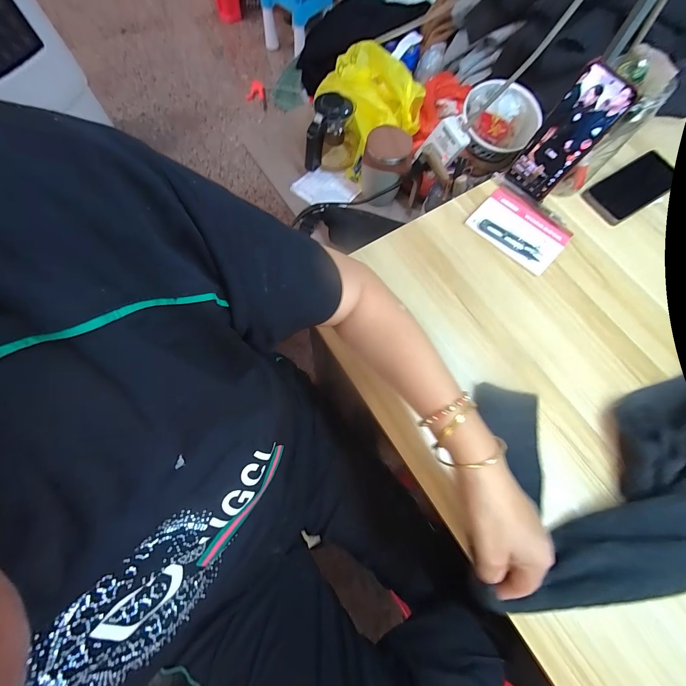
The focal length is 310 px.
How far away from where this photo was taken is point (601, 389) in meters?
0.415

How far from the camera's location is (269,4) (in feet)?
4.810

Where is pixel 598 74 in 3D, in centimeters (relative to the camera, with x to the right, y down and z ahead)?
(31.4, -33.1, 38.2)

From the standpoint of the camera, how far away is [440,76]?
0.727 meters

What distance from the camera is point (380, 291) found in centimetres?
31.1

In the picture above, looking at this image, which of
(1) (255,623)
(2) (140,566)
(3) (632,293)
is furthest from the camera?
(3) (632,293)

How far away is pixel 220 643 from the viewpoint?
1.137 feet

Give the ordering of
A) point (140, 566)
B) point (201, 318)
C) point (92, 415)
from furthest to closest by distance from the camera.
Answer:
point (140, 566) → point (201, 318) → point (92, 415)

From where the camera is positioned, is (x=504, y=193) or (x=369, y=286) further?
(x=504, y=193)

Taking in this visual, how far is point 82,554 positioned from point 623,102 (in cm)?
66.2

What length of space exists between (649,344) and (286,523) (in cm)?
54.7

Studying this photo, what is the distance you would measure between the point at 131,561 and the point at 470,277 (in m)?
0.482

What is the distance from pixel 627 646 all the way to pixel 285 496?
40.1cm

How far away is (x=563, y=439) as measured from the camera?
0.394 m

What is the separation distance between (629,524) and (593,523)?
0.031 meters

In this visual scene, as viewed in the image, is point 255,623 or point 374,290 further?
point 255,623

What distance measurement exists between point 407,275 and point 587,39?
1.782 ft

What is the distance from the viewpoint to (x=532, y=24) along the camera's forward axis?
0.584 m

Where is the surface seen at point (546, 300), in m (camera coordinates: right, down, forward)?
(0.299, -0.062, 0.455)

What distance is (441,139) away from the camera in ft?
1.817

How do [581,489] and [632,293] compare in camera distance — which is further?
[632,293]

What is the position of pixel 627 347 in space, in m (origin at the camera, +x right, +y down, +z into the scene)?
(0.402, 0.006, 0.438)

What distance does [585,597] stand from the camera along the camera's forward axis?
0.303 m
